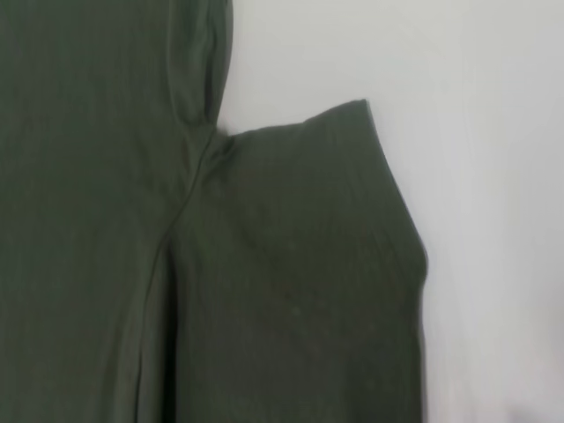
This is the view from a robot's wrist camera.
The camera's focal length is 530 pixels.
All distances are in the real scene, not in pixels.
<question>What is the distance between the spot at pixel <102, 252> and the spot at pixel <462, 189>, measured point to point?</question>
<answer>20.2 cm.</answer>
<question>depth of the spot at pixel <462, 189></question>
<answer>25.6 cm.</answer>
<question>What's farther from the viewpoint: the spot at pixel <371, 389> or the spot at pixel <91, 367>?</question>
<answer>The spot at pixel <91, 367>.</answer>
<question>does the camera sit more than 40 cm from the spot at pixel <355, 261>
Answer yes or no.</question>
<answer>No.</answer>
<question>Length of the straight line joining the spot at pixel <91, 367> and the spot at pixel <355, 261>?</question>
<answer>15.6 cm.</answer>
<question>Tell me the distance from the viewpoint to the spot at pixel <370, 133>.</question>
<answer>27.8 cm.</answer>
